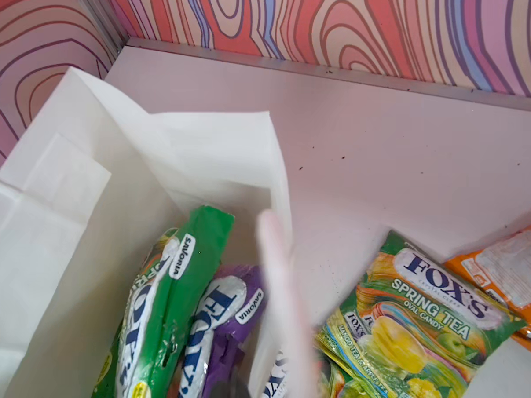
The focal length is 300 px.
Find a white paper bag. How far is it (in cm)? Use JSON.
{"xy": [115, 164], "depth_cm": 20.0}
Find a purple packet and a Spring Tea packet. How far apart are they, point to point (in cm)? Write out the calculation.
Purple packet: pixel (233, 304), depth ≈ 17.6 cm
Spring Tea packet: pixel (415, 329), depth ≈ 28.5 cm
Offset across the image ≈ 18.6 cm
Depth offset = 28.5 − 17.6 = 10.9 cm
Total distance = √(offset across the image² + depth offset²) = √(18.6² + 10.9²) = 21.6 cm
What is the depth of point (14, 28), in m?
0.47
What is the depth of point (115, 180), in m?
0.20
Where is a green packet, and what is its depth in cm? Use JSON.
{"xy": [180, 267], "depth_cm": 17.0}
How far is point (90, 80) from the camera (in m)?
0.16
